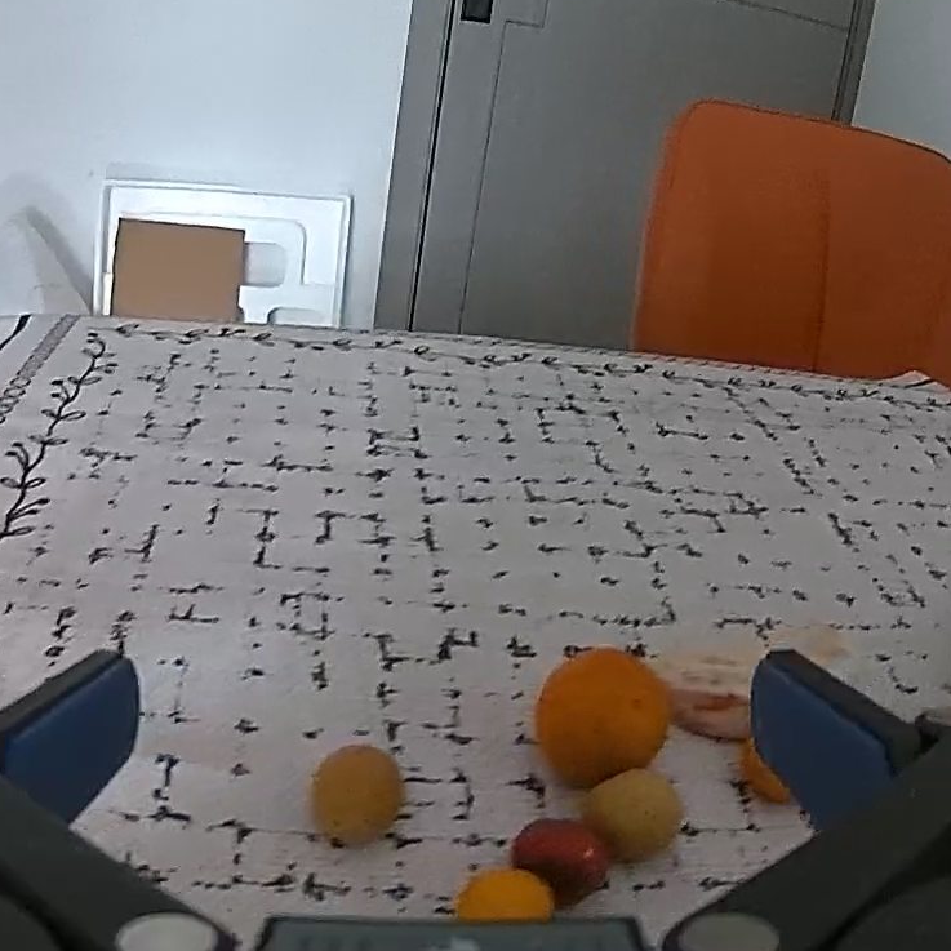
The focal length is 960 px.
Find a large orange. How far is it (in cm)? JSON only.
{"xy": [599, 720], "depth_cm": 26.5}
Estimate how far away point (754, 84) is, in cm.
168.5
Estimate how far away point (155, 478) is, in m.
0.397
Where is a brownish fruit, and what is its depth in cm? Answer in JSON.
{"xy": [556, 848], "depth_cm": 22.6}
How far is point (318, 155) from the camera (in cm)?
167.6
